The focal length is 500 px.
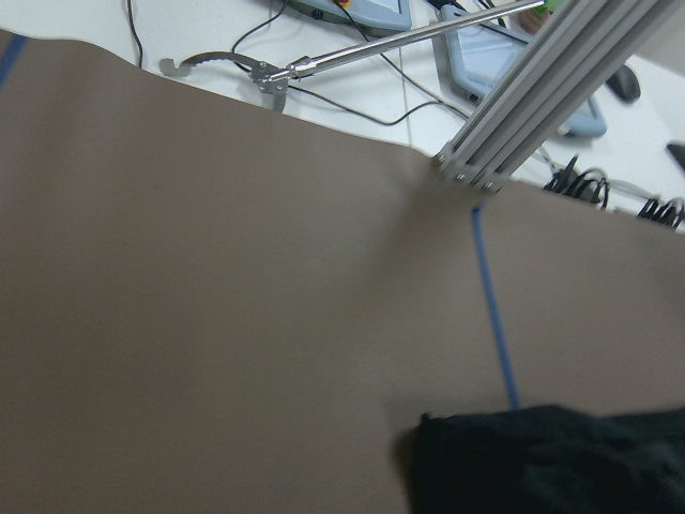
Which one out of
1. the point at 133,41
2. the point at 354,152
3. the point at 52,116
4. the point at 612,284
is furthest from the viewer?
the point at 133,41

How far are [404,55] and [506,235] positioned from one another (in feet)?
1.371

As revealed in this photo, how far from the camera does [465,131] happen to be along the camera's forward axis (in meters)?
0.458

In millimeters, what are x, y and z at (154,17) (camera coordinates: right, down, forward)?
(-228, -293, 601)

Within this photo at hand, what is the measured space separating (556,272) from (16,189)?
44.9cm

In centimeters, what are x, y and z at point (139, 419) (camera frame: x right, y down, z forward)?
(-11.4, 9.0, 28.0)

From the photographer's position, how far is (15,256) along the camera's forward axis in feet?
0.984

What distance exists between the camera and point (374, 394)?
0.340 m

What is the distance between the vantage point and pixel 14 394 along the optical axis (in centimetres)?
26.4

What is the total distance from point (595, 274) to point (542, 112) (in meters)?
0.186

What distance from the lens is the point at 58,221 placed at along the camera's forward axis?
12.64 inches

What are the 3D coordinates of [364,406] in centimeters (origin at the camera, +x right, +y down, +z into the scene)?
(1.4, 9.8, 33.2)

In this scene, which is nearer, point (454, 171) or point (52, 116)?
point (52, 116)

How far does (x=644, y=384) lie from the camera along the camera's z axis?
0.442 m

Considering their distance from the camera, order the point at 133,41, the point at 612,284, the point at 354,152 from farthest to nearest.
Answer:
the point at 133,41
the point at 612,284
the point at 354,152

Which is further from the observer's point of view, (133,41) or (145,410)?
(133,41)

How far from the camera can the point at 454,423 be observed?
333 mm

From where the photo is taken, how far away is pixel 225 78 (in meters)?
0.595

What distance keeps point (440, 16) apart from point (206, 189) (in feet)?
2.156

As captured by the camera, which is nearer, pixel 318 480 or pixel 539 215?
pixel 318 480

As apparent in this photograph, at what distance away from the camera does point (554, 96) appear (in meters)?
0.397

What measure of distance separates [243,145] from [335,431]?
0.239 meters

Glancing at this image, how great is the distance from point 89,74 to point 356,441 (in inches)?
13.48
